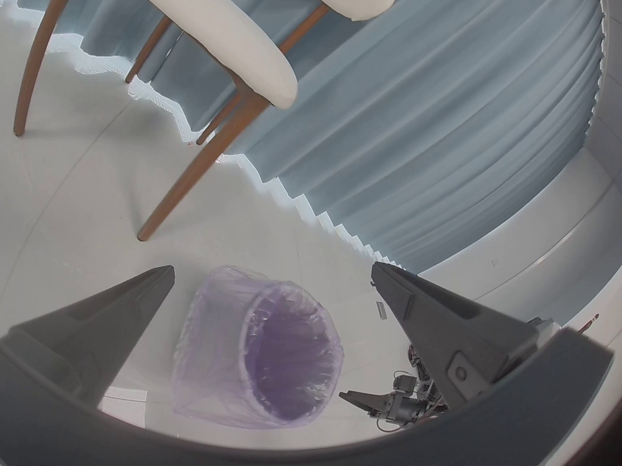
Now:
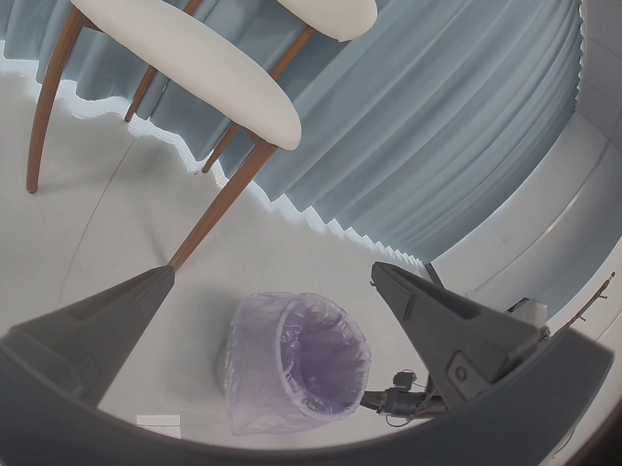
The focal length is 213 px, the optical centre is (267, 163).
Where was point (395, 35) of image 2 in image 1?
[412, 29]
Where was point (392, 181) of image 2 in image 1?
[390, 183]
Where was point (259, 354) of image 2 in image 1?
[216, 333]
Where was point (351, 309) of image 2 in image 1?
[329, 307]
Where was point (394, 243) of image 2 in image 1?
[384, 249]
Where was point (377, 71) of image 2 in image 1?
[389, 63]
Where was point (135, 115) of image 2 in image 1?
[136, 77]
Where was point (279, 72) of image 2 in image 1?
[287, 47]
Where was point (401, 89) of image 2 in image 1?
[412, 87]
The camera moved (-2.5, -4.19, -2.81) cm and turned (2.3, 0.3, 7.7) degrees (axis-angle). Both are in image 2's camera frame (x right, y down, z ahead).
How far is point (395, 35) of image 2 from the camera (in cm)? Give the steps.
In image 1: (412, 29)
Lens distortion: too large to triangulate
Depth by eye ~ 59.5 cm
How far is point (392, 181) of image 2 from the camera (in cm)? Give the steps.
In image 1: (390, 183)
Lens distortion: too large to triangulate
Depth by eye ~ 103.9 cm
